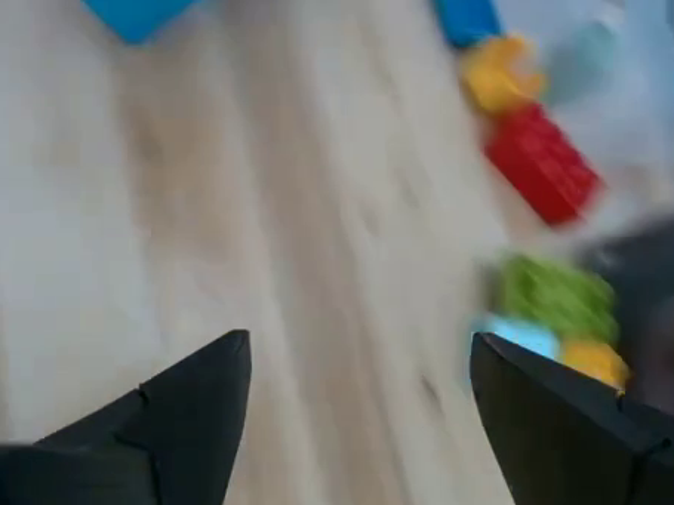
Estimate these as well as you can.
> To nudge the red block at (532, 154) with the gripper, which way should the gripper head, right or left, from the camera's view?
right
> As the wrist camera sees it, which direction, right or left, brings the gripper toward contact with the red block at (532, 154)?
right
